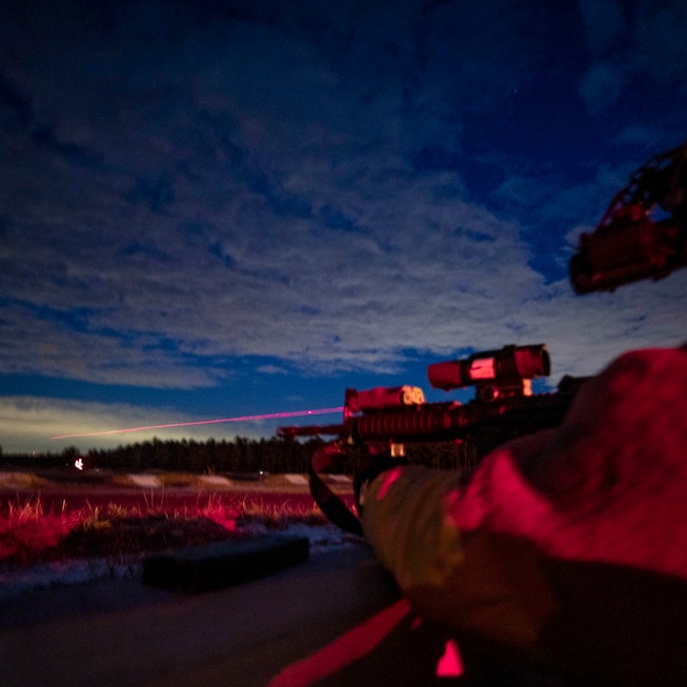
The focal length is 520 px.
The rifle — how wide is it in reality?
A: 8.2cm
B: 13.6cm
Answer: A: 8.2cm
